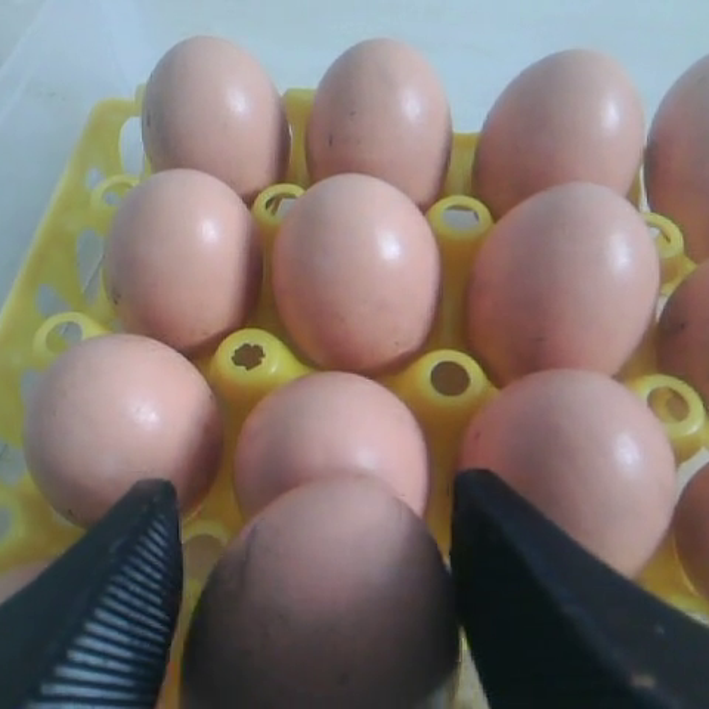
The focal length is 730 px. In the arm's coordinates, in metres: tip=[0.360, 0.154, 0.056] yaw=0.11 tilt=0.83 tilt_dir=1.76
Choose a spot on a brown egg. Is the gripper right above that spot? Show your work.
Brown egg: pixel (322, 604)
Where the gripper would land: (315, 530)
Gap right in the picture: about 0.002 m
Gap up in the picture: about -0.014 m
Picture right, in the arm's axes = (cos(yaw), sin(yaw)) = (cos(0.11), sin(0.11)) = (0.994, 0.110)
Picture up, in the arm's axes = (-sin(yaw), cos(yaw)) = (-0.110, 0.994)
Move = gap right * picture right + gap up * picture up = 0.002 * (0.994, 0.110) + (-0.014) * (-0.110, 0.994) = (0.004, -0.014) m
New position = tip + move = (0.360, 0.154) + (0.004, -0.014) = (0.364, 0.140) m
Distance to move = sqrt(0.004^2 + (-0.014)^2) = 0.015 m
Lined up (within 0.02 m)? 0.015 < 0.02, so yes
